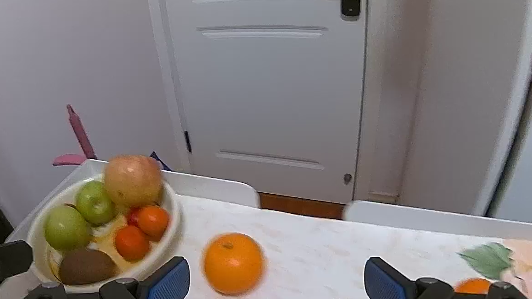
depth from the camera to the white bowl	347 millimeters
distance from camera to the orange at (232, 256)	306 millimeters
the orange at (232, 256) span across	57 millimeters
